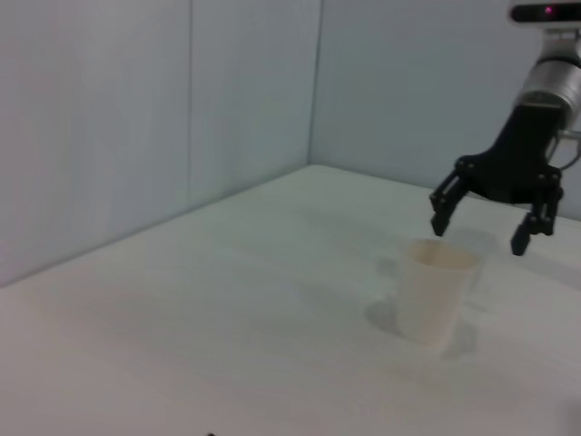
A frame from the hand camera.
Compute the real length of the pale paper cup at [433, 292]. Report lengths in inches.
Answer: 3.9 inches.
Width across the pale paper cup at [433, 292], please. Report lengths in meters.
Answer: 0.061 meters.
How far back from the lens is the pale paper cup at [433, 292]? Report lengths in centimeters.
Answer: 49.4 centimeters.
